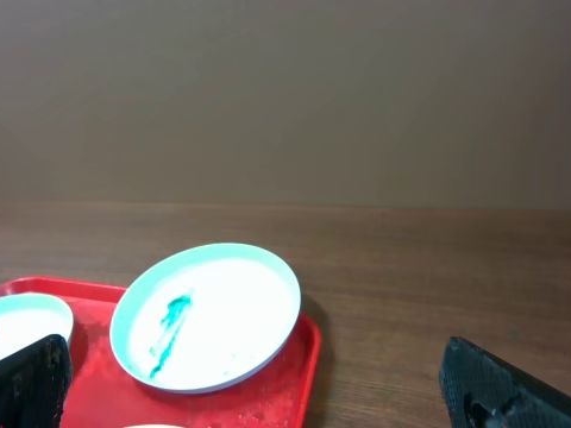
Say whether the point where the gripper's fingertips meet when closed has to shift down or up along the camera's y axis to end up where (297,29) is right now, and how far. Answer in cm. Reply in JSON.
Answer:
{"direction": "up", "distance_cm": 29.4}

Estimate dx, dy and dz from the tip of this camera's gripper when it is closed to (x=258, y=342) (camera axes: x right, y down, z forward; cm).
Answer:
(-1.7, 8.0, 24.6)

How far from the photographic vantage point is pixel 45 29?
617 millimetres

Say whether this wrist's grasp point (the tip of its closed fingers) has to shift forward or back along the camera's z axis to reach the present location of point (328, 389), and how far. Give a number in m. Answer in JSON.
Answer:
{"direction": "forward", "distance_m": 0.217}

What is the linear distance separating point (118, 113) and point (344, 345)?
0.55 meters

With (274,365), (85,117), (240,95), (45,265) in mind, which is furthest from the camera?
(85,117)

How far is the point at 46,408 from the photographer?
81mm

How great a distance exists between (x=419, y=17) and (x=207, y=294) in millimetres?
435

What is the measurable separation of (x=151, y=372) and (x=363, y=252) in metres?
0.29

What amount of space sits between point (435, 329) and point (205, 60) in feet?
1.59

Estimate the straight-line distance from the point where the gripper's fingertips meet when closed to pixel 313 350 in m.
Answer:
0.25

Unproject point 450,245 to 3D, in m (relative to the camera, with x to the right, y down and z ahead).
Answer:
(0.207, 0.040, 0.504)

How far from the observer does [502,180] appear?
22.50 inches

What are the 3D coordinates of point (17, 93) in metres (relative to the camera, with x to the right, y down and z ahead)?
(-0.505, -0.227, 0.683)

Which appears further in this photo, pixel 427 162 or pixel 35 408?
pixel 427 162

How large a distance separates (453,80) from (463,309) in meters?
0.31

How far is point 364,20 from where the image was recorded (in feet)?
1.71

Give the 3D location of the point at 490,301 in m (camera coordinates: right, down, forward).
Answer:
(0.205, 0.088, 0.402)

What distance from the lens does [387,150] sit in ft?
1.93

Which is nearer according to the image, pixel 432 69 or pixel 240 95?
pixel 432 69

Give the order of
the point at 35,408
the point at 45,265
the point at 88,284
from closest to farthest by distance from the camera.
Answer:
1. the point at 35,408
2. the point at 88,284
3. the point at 45,265

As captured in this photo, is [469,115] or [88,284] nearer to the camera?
[88,284]

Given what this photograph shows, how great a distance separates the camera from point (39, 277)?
18.01 inches

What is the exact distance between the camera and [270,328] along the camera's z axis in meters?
0.35

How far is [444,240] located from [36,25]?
0.73 m

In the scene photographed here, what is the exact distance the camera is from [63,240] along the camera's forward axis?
1.941 feet

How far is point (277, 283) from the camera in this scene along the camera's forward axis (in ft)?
1.29
